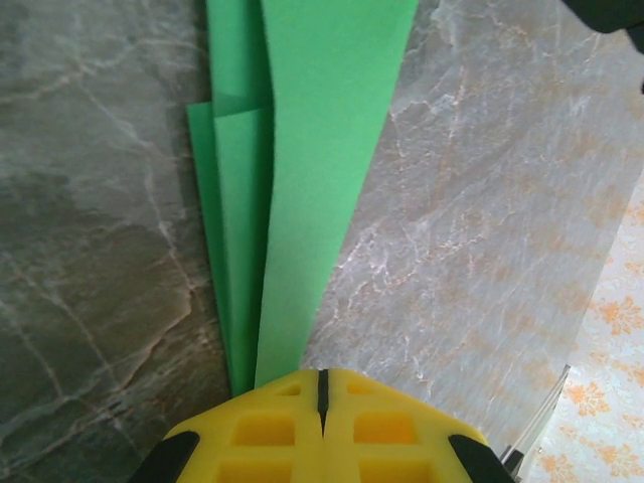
dist the surface at (x=520, y=224) to the surface at (x=561, y=469) (centimeters) = 65
Distance (the surface at (x=244, y=425), the surface at (x=302, y=334)) (centimeters) = 2
the surface at (x=561, y=469) to the surface at (x=187, y=424) depth separation (centimeters) = 56
distance the surface at (x=424, y=177) to the surface at (x=187, y=424) (centimeters) = 8
which farther the surface at (x=302, y=334) vs the surface at (x=520, y=224) = surface at (x=520, y=224)
depth to the surface at (x=160, y=413) (centimeters) = 7
the surface at (x=244, y=425) distance from viewpoint (centimeters) = 7
